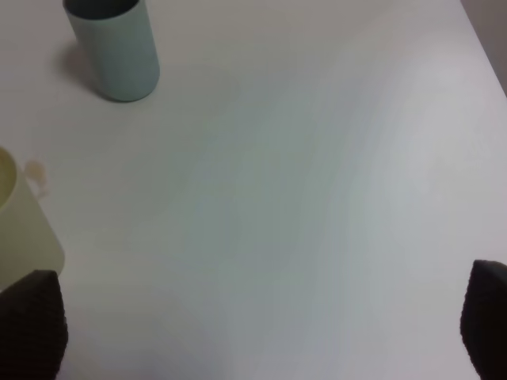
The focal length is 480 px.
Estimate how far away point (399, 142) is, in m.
0.436
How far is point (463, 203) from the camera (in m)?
0.393
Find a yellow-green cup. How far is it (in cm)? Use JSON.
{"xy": [20, 229], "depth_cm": 29.1}
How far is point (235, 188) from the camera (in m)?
0.406
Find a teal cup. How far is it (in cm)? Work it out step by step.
Position in the image: (115, 47)
Opposite edges: (84, 54), (153, 38)
Apparent size = √((153 − 84)² + (54 − 38)²) = 71 px
Physical size ≈ 6.2 cm
Distance = focal length × physical size ÷ apparent size = 480 × 6.2 ÷ 71 = 41.9 cm
